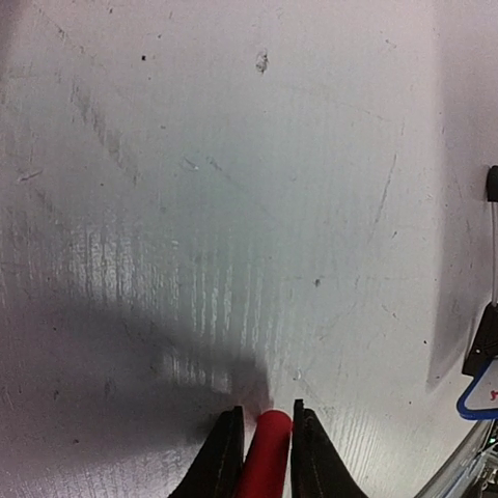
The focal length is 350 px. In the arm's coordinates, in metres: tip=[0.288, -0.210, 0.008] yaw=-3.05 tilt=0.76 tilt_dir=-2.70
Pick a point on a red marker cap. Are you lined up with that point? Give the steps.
Red marker cap: pixel (266, 458)
Going straight down, the gripper lands at: (272, 421)
Gap right in the image ≈ -0.010 m
Gap up in the image ≈ -0.002 m
Image right, in the arm's axes = (cos(yaw), sin(yaw)) = (cos(-3.05), sin(-3.05)) = (-0.996, -0.091)
Image up, in the arm's axes = (-sin(yaw), cos(yaw)) = (0.091, -0.996)
Move = gap right · image right + gap up · image up = -0.010 · (-0.996, -0.091) + (-0.002) · (0.091, -0.996) = (0.010, 0.003) m
New position = tip + move = (0.288, -0.210) + (0.010, 0.003) = (0.298, -0.207) m
Distance to move = √(0.010² + 0.003²) = 0.010 m
Lined up (within 0.02 m)? 0.010 < 0.02, so yes
